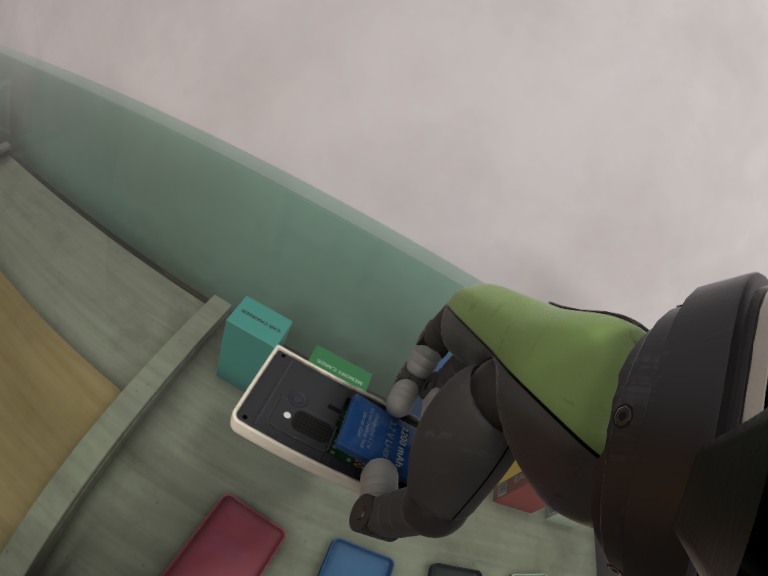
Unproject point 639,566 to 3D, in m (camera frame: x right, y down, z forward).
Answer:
(0.036, 0.039, 0.029)

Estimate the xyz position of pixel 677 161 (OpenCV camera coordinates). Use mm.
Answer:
(328, -141, 282)

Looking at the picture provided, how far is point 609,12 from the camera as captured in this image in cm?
22.6

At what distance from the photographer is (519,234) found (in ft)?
1.246

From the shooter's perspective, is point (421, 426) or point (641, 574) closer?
point (641, 574)

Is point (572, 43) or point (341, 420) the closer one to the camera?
point (341, 420)

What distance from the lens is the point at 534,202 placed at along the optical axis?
0.356m

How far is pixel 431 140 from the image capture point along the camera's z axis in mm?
349

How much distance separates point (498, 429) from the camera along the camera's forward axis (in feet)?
0.266

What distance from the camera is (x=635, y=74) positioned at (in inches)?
9.93

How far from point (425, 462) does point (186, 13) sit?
0.526 meters

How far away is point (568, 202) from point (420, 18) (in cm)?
25.0

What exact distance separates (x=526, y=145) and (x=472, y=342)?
0.995ft

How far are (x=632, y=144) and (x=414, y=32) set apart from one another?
0.256m

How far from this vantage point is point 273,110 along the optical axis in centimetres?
36.4

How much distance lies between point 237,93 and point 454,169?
0.275 metres

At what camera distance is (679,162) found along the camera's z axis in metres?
0.282

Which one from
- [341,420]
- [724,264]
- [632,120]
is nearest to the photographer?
[341,420]

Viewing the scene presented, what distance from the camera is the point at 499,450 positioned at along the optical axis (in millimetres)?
80

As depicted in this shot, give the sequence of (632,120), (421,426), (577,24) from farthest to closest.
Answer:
(632,120), (577,24), (421,426)

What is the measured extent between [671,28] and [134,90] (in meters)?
0.690

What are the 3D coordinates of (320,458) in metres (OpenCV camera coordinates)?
(-0.028, 0.076, 0.144)
